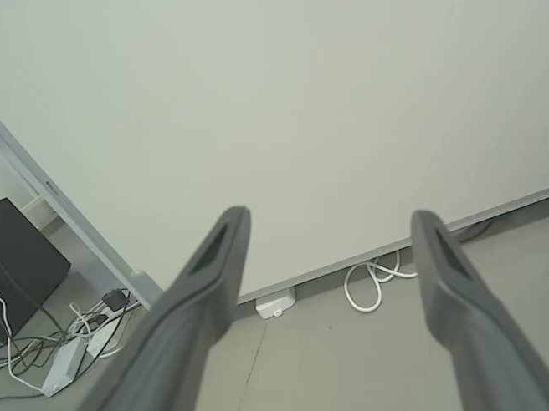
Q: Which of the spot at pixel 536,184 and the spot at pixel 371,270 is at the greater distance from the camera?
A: the spot at pixel 371,270
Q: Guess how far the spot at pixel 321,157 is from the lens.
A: 74.4 centimetres
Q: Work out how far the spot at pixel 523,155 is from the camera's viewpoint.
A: 66.2 centimetres
